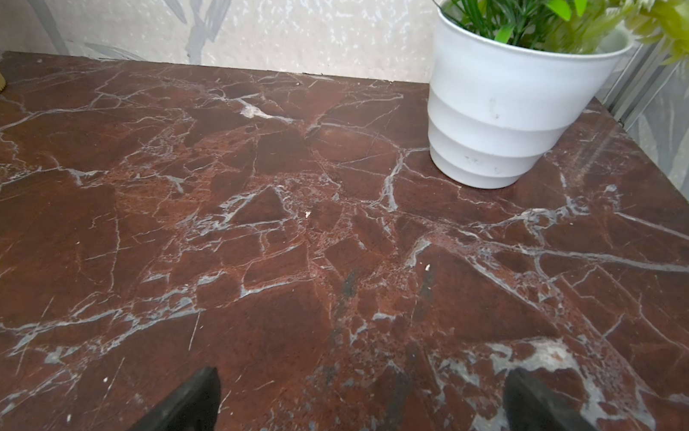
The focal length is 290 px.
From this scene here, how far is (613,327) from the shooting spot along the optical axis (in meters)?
0.179

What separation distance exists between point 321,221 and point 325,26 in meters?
0.282

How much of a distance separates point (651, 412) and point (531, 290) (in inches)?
3.07

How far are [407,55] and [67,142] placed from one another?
39.4 centimetres

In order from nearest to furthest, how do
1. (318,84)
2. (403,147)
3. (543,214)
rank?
(543,214) < (403,147) < (318,84)

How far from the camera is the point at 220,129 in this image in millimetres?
314

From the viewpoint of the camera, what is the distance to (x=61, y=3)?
409 mm

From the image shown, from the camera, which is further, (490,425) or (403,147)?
(403,147)

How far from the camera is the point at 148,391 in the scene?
15.9 centimetres

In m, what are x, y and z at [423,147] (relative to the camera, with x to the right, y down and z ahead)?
(0.083, -0.066, 0.298)

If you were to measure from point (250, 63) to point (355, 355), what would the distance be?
41.1 cm

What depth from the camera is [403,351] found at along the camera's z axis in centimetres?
17.1

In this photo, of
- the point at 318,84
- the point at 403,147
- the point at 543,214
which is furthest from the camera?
the point at 318,84

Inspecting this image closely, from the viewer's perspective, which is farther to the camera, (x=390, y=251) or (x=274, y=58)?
(x=274, y=58)

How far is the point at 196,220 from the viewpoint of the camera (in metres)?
0.234

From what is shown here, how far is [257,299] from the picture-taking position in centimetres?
19.2

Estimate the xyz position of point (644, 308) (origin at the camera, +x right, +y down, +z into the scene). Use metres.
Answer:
(0.204, 0.059, 0.187)

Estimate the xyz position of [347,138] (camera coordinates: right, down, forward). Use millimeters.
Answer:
(4, -76, 307)

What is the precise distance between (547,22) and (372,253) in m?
0.188

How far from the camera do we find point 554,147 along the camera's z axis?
30.1cm

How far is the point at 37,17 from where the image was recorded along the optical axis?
0.426 metres

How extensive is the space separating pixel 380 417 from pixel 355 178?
0.573ft

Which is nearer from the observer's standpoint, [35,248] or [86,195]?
[35,248]
